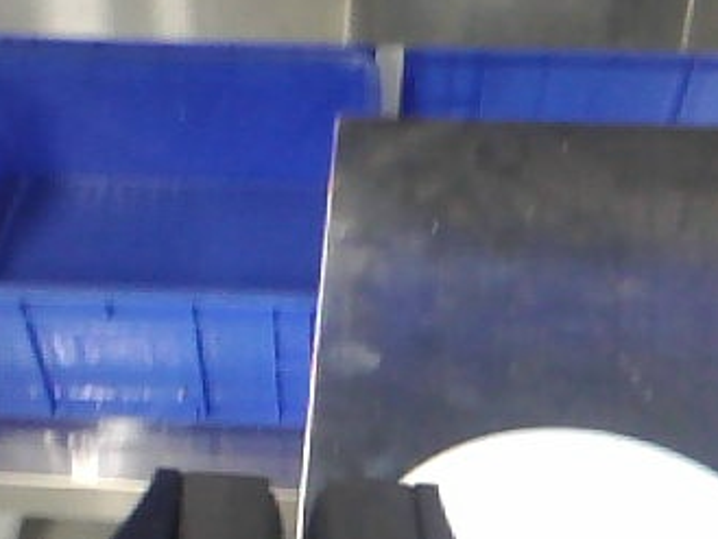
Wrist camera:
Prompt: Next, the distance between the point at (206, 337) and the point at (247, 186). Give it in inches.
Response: approx 13.3 in

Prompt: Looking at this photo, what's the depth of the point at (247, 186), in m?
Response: It's about 1.174 m away.

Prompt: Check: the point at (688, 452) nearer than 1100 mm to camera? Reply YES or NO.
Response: YES

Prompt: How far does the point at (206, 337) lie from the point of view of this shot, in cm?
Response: I'd say 86.8 cm.

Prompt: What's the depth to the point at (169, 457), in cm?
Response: 92.5 cm or so.

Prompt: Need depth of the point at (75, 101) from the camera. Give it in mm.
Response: It's about 1103 mm away.

